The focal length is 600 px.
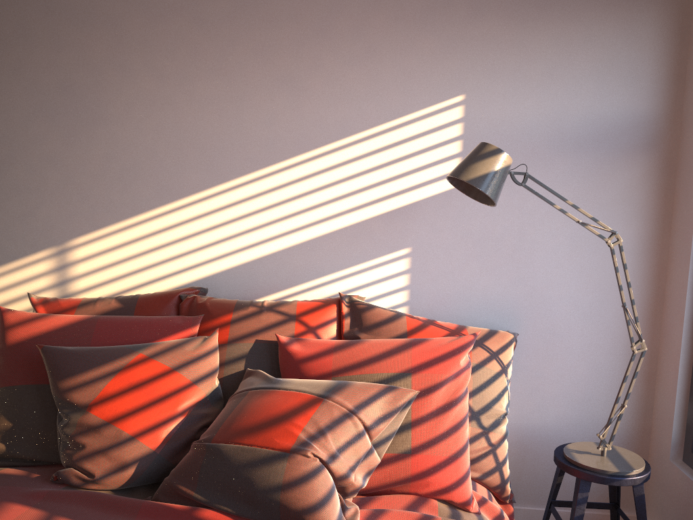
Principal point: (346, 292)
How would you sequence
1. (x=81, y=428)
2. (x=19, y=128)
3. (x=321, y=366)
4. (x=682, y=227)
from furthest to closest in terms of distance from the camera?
(x=19, y=128) > (x=682, y=227) > (x=321, y=366) > (x=81, y=428)

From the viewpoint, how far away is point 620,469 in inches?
82.8

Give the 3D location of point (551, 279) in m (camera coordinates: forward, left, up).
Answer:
(2.56, -0.87, 0.06)

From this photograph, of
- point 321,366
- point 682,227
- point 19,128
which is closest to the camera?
point 321,366

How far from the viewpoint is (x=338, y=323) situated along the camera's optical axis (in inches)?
94.9

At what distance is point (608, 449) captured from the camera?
222 cm

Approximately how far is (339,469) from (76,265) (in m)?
1.72

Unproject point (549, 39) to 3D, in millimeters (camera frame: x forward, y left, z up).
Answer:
(2439, -825, 1031)

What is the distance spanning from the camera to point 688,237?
2338mm

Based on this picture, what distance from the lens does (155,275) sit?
8.87ft

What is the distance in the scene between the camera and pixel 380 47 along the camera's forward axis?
250 cm

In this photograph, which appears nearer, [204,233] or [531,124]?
[531,124]

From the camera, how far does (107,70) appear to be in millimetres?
2606

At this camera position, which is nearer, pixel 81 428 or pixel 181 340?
pixel 81 428

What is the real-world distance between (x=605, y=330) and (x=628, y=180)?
0.64 metres

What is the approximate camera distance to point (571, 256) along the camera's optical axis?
8.33ft

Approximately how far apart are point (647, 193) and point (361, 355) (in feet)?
4.62

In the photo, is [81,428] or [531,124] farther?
[531,124]

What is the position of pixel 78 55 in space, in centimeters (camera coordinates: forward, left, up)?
(261, 117, 103)

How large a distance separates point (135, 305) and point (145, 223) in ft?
1.39

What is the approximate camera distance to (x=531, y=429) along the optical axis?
2.65 metres

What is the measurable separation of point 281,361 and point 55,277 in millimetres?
1272

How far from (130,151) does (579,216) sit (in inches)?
77.2
